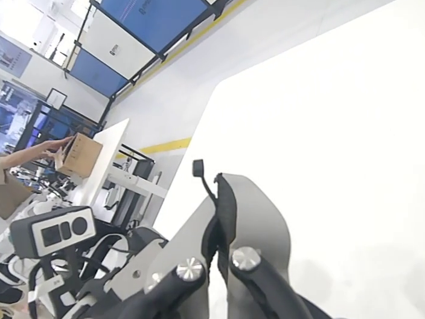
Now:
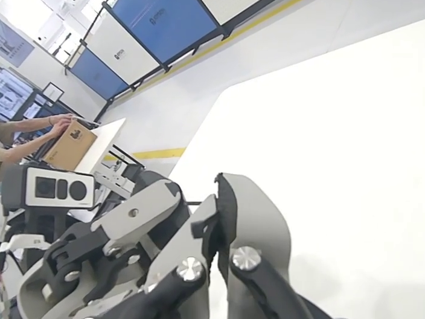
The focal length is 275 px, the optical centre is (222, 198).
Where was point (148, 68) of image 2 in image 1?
[144, 60]
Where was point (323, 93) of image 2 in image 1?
[307, 88]
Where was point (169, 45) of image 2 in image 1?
[162, 33]
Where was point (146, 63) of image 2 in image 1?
[142, 55]
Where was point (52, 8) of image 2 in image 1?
[42, 10]
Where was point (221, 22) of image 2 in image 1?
[210, 1]
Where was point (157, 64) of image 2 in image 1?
[152, 54]
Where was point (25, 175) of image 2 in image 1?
moved
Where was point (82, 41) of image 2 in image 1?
[76, 42]
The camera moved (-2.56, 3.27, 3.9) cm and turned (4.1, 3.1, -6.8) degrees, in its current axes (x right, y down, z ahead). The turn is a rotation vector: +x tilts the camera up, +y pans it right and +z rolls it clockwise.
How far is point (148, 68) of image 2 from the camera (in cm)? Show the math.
Same point in image 1: (144, 60)
Lens distortion: small
Corrected for the turn = (144, 60) rotated by (-4.1, -3.1, 6.8) degrees = (146, 73)
Parallax in y = 73 - 68 = 5 px, too small to triangulate
Estimated depth ~ 386.1 cm
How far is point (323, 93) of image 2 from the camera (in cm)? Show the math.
Same point in image 1: (307, 88)
Lens distortion: small
Corrected for the turn = (307, 88) rotated by (-4.1, -3.1, 6.8) degrees = (300, 121)
Parallax in y = 121 - 93 = 28 px
Pixels from centre = 121 - 198 = -77 px
Depth = (focal length * move down - pixels from centre * move ahead) / parallax = (275 * 3.27 - (-77) * 3.9) / 28 = (899.25 - (-300.3)) / 28 = 1199.55 / 28 = 42.8 cm
